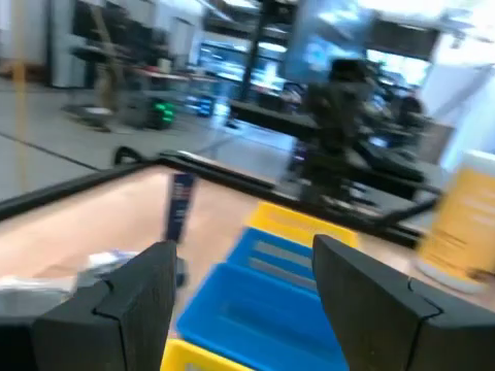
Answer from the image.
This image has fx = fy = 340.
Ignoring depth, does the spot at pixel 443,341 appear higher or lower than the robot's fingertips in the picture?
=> lower
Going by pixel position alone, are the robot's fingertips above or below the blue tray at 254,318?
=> above
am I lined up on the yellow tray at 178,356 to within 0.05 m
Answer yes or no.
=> no
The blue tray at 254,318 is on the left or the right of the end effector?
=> right
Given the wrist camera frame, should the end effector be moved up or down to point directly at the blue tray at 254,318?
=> down
